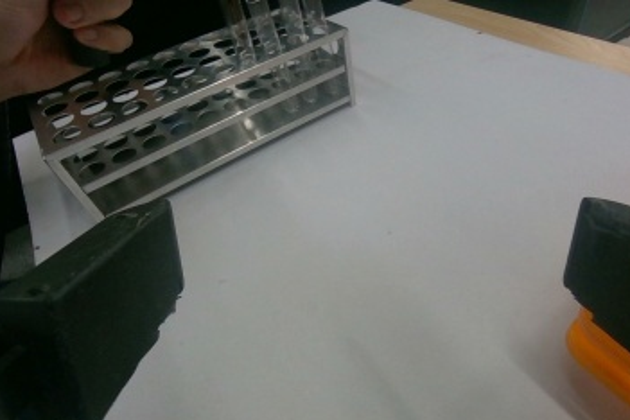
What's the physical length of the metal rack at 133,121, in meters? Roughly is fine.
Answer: Estimated 0.24 m.
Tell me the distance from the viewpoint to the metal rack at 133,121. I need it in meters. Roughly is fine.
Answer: It's roughly 0.27 m from the lens.
